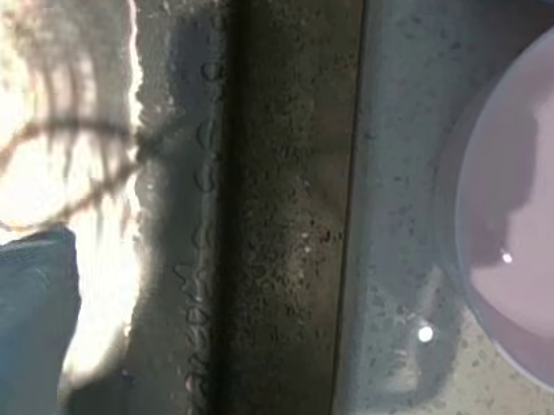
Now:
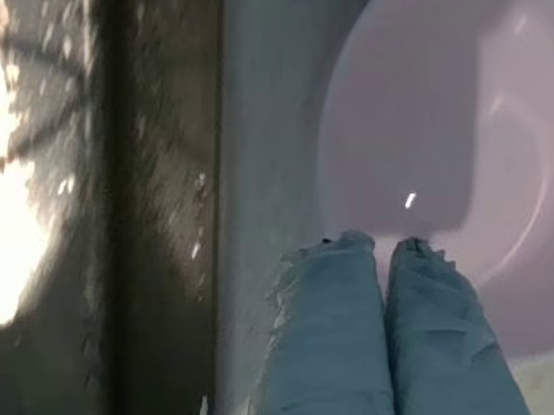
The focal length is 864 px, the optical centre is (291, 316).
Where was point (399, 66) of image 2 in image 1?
[521, 127]
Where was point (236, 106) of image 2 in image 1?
[372, 158]
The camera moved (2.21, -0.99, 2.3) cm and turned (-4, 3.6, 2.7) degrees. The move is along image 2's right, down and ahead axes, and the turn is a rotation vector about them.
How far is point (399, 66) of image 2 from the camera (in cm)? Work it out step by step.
Match in image 1: (521, 127)
Lens distortion: small
Without the rotation = (521, 127) rotated by (4, -3.6, -2.7) degrees = (457, 56)
Shift in x = 457 − 399 = 58 px
Pixels from centre = 457 − 291 = 166 px
Depth = (focal length × move right − pixels from centre × move ahead) / shift = (864 × 2.21 − 166 × 2.3) / 58 = (1909.44 − 381.8) / 58 = 1527.64 / 58 = 26.3 cm
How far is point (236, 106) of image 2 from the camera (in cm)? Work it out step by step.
Match in image 1: (372, 158)
Lens distortion: small
Without the rotation = (372, 158) rotated by (4, -3.6, -2.7) degrees = (309, 93)
Shift in x = 309 − 236 = 73 px
Pixels from centre = 309 − 291 = 18 px
Depth = (focal length × move right − pixels from centre × move ahead) / shift = (864 × 2.21 − 18 × 2.3) / 73 = (1909.44 − 41.4) / 73 = 1868.04 / 73 = 25.6 cm
